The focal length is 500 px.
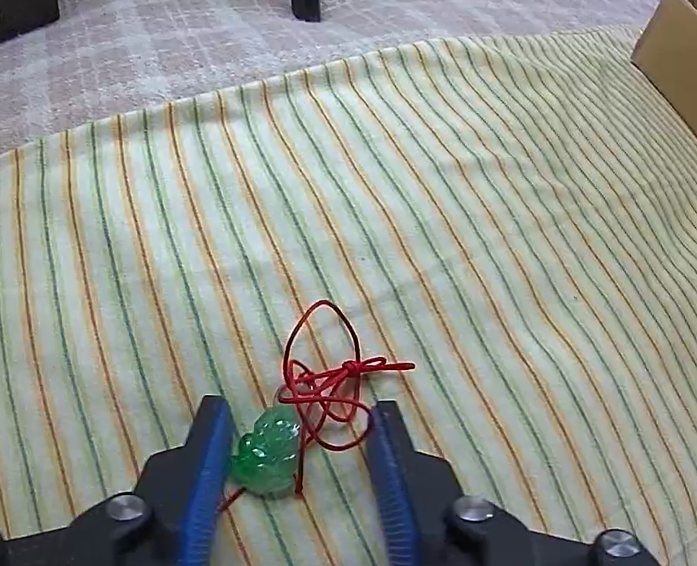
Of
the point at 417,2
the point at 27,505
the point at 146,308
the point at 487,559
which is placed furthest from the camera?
the point at 417,2

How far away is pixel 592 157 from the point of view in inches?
8.02

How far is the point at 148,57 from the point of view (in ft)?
0.611

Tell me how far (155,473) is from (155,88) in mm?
150

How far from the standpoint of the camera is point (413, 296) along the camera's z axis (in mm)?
147

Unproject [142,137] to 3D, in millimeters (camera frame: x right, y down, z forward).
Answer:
(-71, -51, 160)

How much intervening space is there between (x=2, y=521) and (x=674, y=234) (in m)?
0.265

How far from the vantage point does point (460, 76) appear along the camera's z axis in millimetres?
211

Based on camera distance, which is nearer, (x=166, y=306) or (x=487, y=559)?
(x=487, y=559)

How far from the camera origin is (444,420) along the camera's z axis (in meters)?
0.129

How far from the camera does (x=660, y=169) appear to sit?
213 mm

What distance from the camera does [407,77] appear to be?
7.95 inches

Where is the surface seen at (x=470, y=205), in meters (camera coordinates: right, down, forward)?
(0.043, -0.027, 0.170)

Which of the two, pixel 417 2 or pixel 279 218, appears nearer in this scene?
pixel 279 218

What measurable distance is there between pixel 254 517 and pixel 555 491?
3.23 inches

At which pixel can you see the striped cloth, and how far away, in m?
(9, 302), 0.119 m

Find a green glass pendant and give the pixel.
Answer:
(265, 453)

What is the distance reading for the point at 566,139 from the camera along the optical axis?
0.675 ft

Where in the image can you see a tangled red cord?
(330, 376)

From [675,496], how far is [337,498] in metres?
0.113
